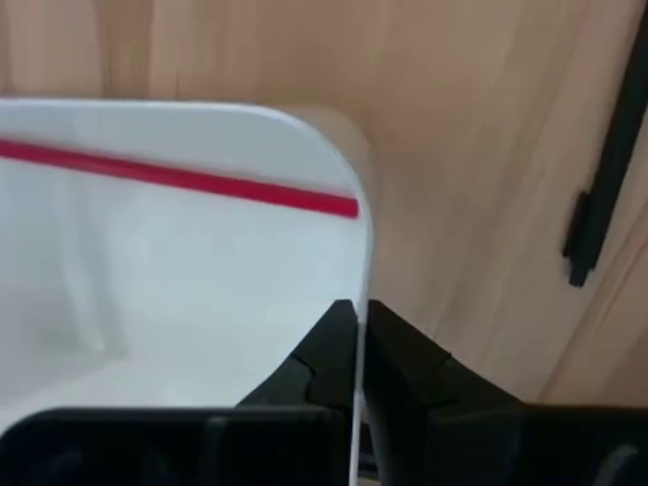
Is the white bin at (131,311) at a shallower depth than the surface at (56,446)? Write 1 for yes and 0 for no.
0
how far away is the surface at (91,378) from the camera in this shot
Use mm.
229 mm
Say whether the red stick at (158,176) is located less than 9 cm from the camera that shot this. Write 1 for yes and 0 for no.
0
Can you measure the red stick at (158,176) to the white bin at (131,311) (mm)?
77 mm
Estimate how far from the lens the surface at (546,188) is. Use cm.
18.3 cm
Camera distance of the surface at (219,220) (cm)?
20.0 cm
